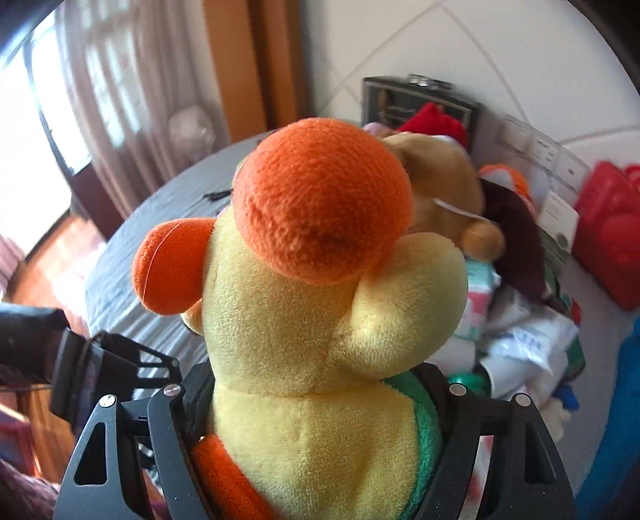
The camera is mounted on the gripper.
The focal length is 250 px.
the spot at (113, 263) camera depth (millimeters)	385
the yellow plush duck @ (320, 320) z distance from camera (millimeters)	64
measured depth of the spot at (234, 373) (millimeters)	71
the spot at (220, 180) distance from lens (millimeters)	515
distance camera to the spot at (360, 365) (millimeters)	63
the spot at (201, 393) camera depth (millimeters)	74
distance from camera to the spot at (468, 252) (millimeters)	174
